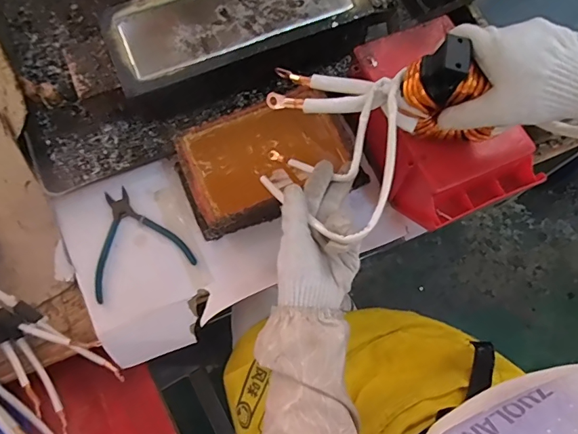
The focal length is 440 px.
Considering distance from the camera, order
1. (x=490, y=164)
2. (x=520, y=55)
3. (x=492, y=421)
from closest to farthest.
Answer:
(x=492, y=421), (x=520, y=55), (x=490, y=164)

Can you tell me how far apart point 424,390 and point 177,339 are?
301 mm

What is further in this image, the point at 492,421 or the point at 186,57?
the point at 186,57

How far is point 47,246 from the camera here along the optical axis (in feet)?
1.999

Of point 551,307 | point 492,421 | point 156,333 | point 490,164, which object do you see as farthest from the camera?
point 551,307

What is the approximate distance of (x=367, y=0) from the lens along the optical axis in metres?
0.596

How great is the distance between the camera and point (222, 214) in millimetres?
521

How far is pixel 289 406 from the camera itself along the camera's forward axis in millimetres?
375

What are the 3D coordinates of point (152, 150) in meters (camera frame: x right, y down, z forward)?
(-0.187, -0.091, 0.615)

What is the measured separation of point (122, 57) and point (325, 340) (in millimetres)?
436

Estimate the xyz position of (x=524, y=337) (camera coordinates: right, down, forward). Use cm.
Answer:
(70.3, 35.9, 130.9)

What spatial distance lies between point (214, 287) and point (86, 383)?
220 mm

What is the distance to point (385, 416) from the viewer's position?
453 mm

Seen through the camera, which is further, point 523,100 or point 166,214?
point 166,214

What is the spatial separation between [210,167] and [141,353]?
0.811 ft

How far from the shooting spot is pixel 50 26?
68.3 cm

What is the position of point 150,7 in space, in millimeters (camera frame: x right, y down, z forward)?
(-184, -279, 596)

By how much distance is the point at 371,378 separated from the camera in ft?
1.702

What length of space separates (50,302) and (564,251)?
1426 millimetres

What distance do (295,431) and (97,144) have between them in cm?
46.6

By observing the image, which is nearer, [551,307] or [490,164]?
[490,164]

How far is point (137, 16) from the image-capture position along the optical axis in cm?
58.9

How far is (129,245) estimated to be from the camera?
22.95 inches
